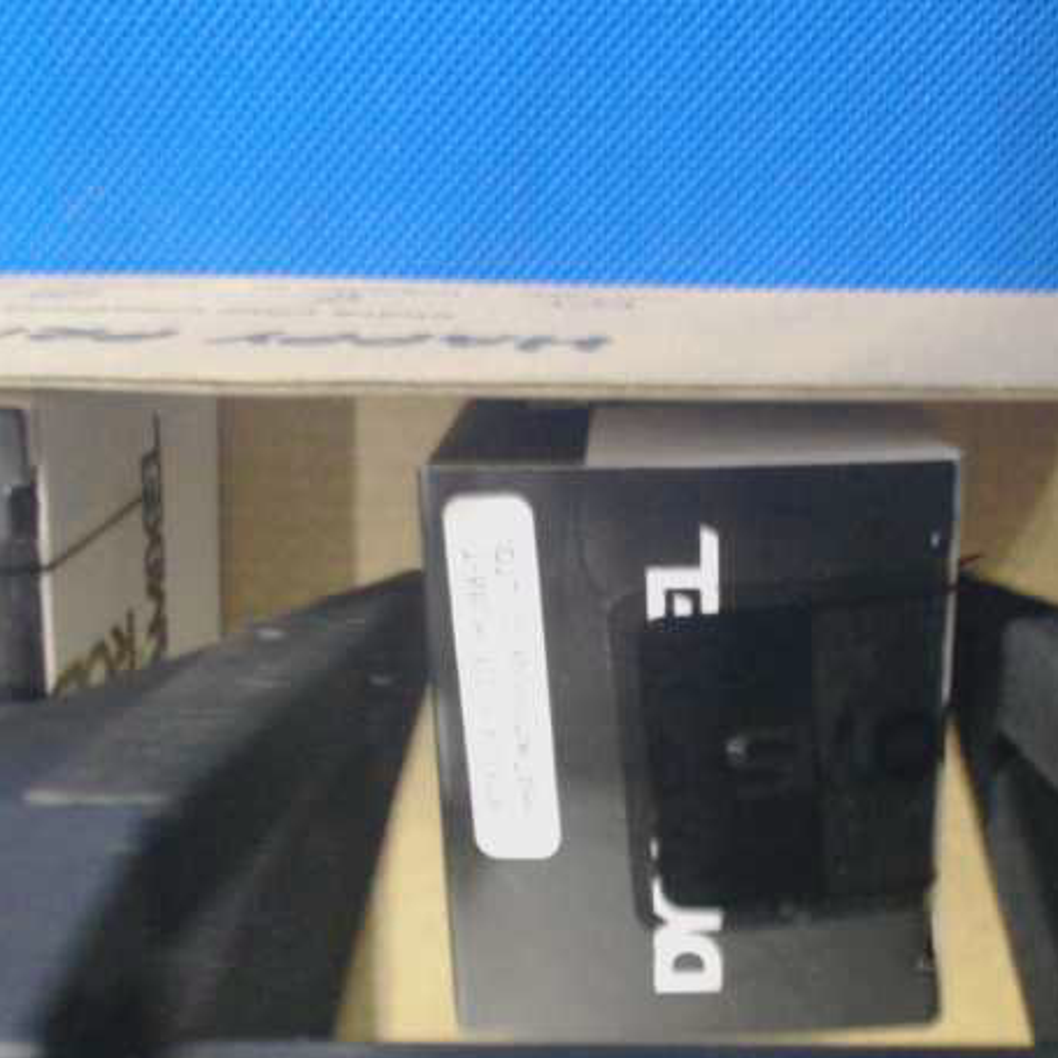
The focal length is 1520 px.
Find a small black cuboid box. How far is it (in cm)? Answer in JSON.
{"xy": [691, 603], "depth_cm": 13.2}
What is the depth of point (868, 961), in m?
0.14
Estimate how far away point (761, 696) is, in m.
0.14
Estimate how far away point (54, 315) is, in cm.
14.4
